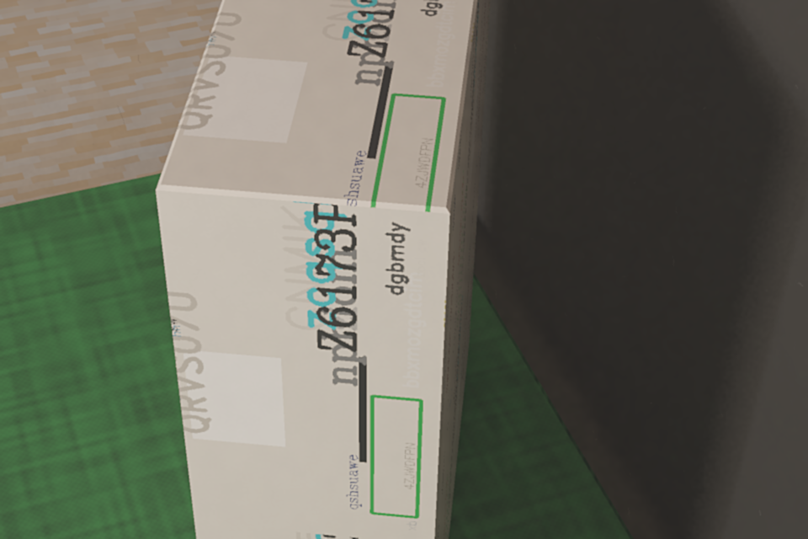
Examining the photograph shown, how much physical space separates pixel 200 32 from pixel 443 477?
1664mm

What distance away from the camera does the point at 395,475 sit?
0.34 m

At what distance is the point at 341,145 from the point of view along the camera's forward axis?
12.08 inches

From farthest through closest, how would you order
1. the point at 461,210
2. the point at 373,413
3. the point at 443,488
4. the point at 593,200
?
1. the point at 593,200
2. the point at 443,488
3. the point at 461,210
4. the point at 373,413

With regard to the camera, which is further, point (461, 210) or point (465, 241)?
point (465, 241)

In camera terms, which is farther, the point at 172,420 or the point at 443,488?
the point at 172,420

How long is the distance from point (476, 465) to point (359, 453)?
0.18 metres

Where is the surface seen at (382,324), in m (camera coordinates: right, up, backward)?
(-0.004, -0.011, -0.315)

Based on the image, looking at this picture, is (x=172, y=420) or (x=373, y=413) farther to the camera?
(x=172, y=420)

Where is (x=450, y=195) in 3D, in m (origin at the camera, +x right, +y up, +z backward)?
(0.009, 0.014, -0.297)

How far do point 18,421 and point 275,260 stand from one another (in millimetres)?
254

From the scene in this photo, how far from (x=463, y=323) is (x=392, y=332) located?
0.14 m

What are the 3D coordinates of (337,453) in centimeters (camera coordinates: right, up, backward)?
(-1.5, -4.0, -34.3)

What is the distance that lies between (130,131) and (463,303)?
144.5cm

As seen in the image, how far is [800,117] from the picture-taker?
384mm

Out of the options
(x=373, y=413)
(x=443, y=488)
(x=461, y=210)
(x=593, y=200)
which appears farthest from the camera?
(x=593, y=200)

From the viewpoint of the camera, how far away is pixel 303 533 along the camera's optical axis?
1.190 ft

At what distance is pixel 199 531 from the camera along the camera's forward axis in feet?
1.20

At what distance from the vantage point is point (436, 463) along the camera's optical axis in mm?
341

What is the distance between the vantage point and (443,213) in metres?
0.29

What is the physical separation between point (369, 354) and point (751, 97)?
5.59 inches

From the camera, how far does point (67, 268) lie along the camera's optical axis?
58.8cm

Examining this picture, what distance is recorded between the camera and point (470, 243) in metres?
0.46
